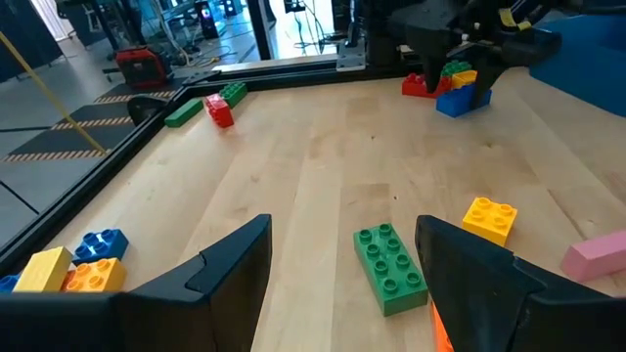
After turning the image 90 degrees counterclockwise, is the small green studded brick near <233, 92> below or above the green block near <394, 275>?
=> Below
If the small green studded brick near <233, 92> were moved to exactly where the green block near <394, 275> is, would it look smaller in the photo?
=> No
Trimming a strip off just one side edge, which side, left or right, would you crop to cut out the pink bar but keep the small green studded brick near <233, 92>?
=> Right
If paint floods the photo upward from the bottom, does the small green studded brick near <233, 92> stay clear of it longer than the green block near <394, 275>?
=> Yes
A guess about which side of the pink bar the green block near <394, 275> is on turned out incorrect. Which side was guessed, left or right?
=> Right
If two balls were rolled at equal speed straight from the camera, one to the green block near <394, 275> and one to the small green studded brick near <233, 92>, which object would be hit later, the small green studded brick near <233, 92> or the green block near <394, 275>?
=> The small green studded brick
